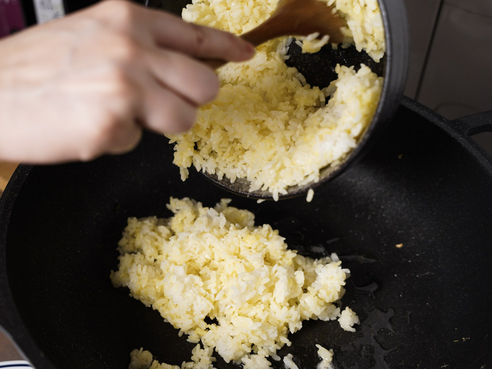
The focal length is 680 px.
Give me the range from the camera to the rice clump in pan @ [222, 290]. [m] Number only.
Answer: 0.389
